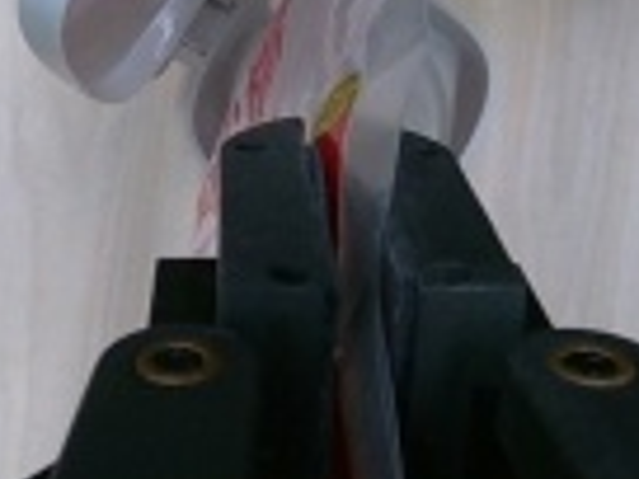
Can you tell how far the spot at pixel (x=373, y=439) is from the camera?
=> 9.2 cm
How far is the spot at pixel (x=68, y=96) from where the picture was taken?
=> 37.7 cm
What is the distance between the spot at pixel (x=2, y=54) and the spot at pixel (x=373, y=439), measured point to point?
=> 32.5 cm
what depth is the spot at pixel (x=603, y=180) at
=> 37.4 cm
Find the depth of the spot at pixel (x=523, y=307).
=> 8.5 cm
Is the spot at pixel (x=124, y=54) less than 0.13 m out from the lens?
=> No
